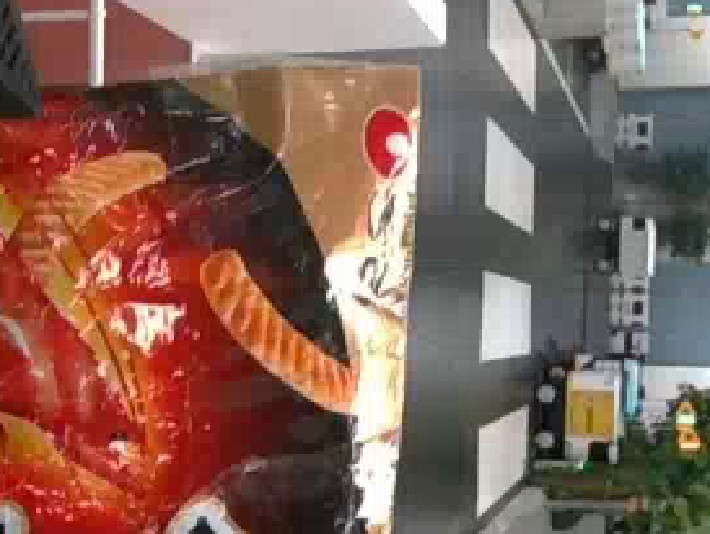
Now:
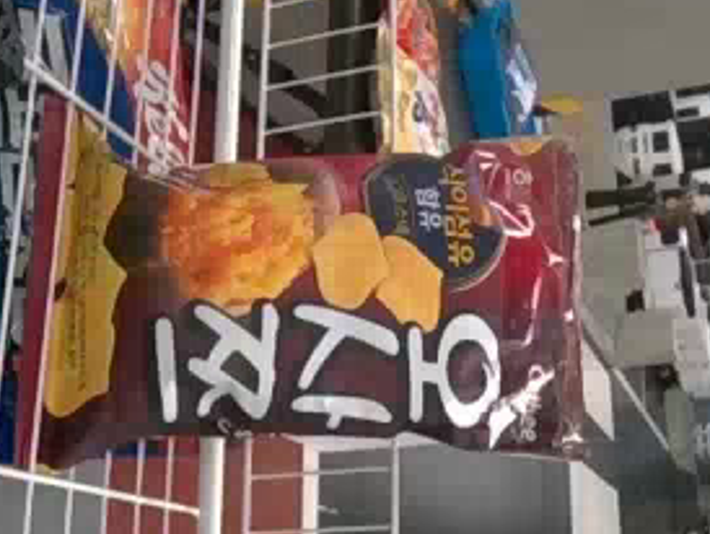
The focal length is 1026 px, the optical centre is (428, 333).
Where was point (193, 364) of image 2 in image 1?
out of view
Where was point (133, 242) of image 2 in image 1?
out of view
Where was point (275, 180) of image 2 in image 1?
out of view
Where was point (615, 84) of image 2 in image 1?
out of view
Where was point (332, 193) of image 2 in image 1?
out of view
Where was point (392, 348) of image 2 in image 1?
out of view
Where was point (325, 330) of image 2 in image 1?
out of view
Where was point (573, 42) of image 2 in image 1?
out of view
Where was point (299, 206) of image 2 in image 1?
out of view
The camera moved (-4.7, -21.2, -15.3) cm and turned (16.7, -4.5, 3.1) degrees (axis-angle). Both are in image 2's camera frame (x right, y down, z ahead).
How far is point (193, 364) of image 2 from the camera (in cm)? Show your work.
In image 1: out of view, so can't triangulate
Depth ≈ 39.8 cm
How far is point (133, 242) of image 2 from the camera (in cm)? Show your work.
In image 1: out of view, so can't triangulate
Depth ≈ 40.1 cm
